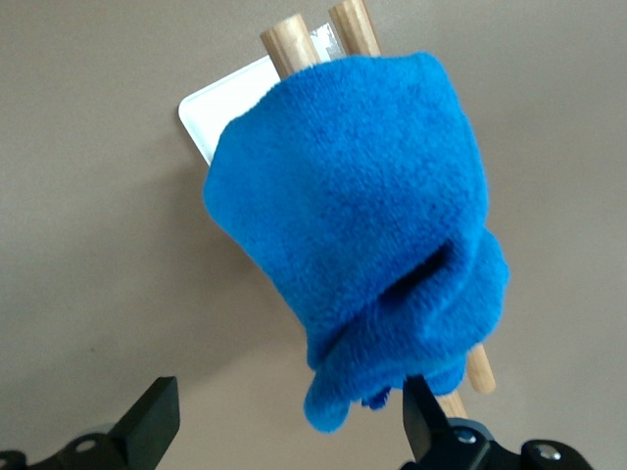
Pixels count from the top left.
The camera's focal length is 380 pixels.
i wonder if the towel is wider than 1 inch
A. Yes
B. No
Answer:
A. Yes
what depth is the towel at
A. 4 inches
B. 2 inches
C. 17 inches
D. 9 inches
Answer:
A. 4 inches
